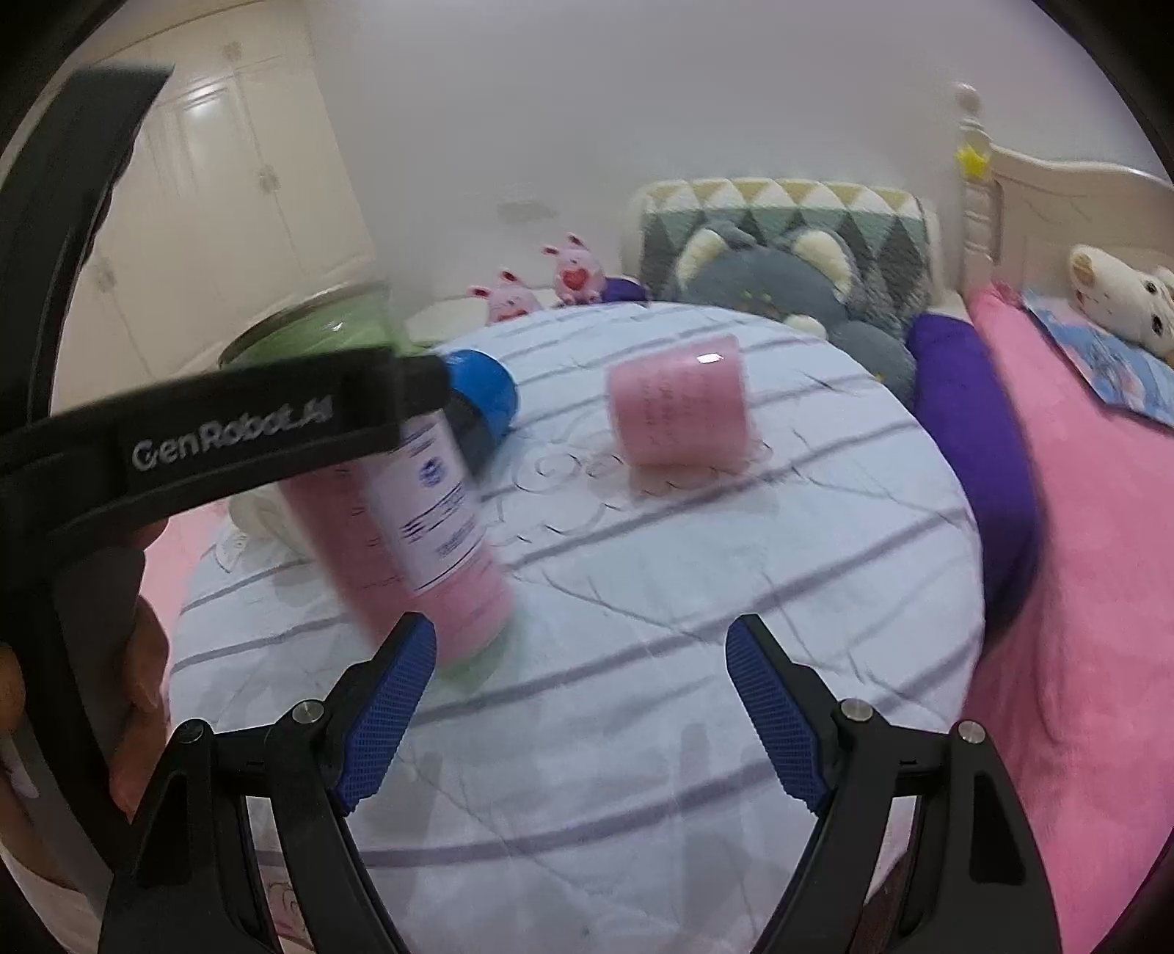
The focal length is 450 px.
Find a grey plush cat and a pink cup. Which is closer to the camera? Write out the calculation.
Grey plush cat: at (805, 282), depth ≈ 67.6 cm
Pink cup: at (679, 402), depth ≈ 20.5 cm
Depths: 20.5 < 67.6
Closer: pink cup
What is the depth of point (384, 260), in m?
1.751
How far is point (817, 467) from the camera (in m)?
0.209
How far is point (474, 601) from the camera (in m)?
0.152
